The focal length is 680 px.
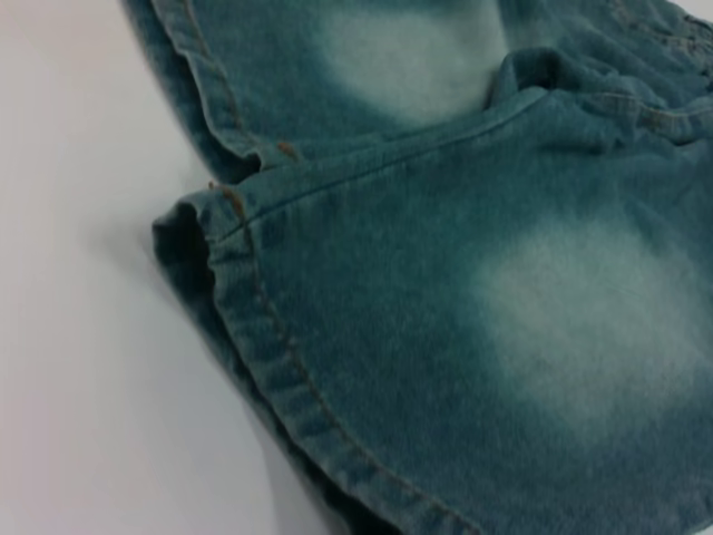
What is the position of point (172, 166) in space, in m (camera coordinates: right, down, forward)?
(-0.063, -0.037, 0.242)

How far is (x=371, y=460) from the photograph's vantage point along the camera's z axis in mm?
201

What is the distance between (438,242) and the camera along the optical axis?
0.276m

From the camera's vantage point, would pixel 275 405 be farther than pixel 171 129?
No

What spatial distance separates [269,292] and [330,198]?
4.5cm

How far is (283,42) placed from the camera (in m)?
0.317

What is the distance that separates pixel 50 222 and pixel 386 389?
116mm

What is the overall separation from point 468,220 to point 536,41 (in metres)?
0.179

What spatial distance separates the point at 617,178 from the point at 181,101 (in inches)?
9.11

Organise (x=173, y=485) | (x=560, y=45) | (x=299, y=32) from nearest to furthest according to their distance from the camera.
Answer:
(x=173, y=485), (x=299, y=32), (x=560, y=45)

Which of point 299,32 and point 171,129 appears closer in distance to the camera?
point 171,129

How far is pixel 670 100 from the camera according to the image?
45.4cm

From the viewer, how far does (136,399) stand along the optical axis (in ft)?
0.610

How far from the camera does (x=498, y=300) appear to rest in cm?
27.2

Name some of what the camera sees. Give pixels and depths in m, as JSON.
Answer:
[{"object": "leg hems", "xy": [240, 323], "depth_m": 0.211}]

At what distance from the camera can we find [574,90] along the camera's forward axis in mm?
362

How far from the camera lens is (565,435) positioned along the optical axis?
0.795ft

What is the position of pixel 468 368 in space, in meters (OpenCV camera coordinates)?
(0.042, 0.035, 0.241)
